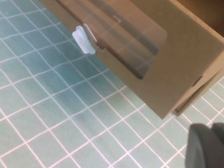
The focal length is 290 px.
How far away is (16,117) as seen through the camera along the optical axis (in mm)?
414

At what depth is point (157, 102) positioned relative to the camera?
0.321 m

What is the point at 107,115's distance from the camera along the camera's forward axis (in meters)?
0.478

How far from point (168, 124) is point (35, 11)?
341 mm

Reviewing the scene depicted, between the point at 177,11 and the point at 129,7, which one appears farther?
the point at 129,7

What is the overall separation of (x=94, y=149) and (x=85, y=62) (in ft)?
0.595

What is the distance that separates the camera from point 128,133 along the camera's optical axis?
1.537 feet

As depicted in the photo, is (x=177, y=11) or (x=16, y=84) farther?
(x=16, y=84)

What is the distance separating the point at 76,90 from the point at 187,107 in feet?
0.650

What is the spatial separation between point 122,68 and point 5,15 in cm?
33.0

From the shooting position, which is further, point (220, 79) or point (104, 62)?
point (220, 79)

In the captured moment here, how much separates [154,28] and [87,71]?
0.260 meters

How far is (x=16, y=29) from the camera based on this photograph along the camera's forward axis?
0.537 m

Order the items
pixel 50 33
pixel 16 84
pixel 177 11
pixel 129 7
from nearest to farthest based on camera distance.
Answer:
1. pixel 177 11
2. pixel 129 7
3. pixel 16 84
4. pixel 50 33

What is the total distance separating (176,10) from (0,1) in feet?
1.446

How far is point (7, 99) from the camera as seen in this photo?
42.9cm

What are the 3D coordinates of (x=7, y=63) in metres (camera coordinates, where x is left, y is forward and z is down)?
(0.171, 0.475, -0.033)

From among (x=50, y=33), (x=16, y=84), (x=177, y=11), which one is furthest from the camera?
(x=50, y=33)

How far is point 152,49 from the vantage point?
297mm

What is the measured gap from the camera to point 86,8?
1.113 feet

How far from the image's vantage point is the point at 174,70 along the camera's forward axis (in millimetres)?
281

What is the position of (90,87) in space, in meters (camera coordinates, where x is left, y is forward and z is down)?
(0.037, 0.506, 0.007)

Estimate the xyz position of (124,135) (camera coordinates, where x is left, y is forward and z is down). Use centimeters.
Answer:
(-2.0, 46.3, 8.1)
